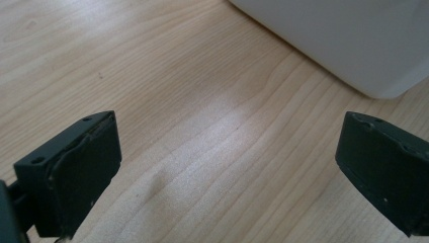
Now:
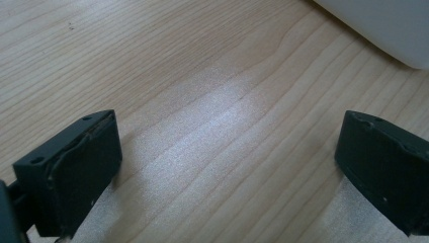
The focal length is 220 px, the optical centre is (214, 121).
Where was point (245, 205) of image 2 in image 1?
[243, 213]
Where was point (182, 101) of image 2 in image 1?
[191, 133]
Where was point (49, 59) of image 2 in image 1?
[85, 103]
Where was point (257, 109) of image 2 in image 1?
[250, 137]
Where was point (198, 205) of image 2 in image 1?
[207, 214]
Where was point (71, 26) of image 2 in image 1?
[100, 75]
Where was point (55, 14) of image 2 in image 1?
[87, 66]
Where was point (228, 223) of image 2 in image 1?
[230, 227]
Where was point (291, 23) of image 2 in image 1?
[275, 64]
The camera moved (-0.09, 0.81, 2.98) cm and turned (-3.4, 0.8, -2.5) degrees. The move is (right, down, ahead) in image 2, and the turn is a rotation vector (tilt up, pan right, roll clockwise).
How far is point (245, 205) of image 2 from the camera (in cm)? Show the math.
Same point in image 1: (243, 213)
Lens distortion: small
Without the rotation = (243, 213) rotated by (3.4, -0.8, 2.5) degrees = (236, 199)
Disparity in x = 236 - 245 = -9 px, too small to triangulate
Depth ≈ 9.0 cm
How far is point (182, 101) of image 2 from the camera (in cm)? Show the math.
Same point in image 1: (191, 133)
Lens distortion: small
Without the rotation = (191, 133) rotated by (3.4, -0.8, 2.5) degrees = (188, 119)
Disparity in y = 119 - 101 = 18 px
Pixels from centre = 119 - 121 = -2 px
Depth = (focal length × move down - pixels from centre × move ahead) / disparity = (220 × 0.81 - (-2) × 2.98) / 18 = (178.2 - (-5.96)) / 18 = 184.16 / 18 = 10.2 cm
